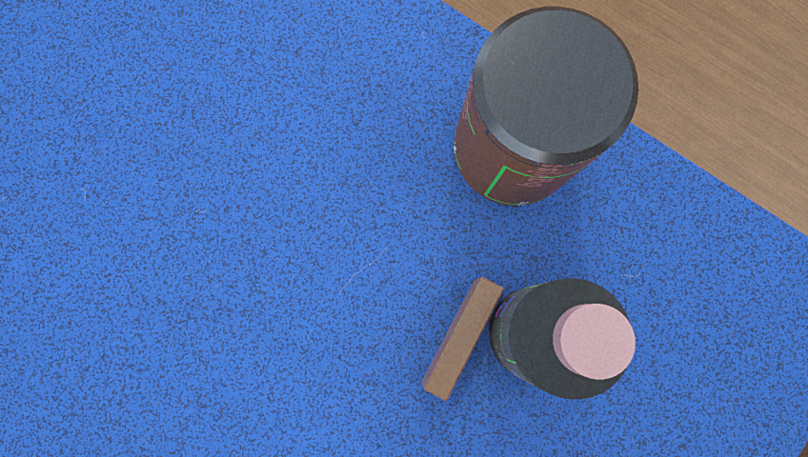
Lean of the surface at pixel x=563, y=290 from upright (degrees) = 32 deg
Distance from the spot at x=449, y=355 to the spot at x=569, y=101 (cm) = 14 centimetres
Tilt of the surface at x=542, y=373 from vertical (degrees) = 32 deg
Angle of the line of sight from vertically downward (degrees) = 8 deg
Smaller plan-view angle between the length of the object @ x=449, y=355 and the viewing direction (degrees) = 27 deg
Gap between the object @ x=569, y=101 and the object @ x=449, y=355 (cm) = 5 centimetres
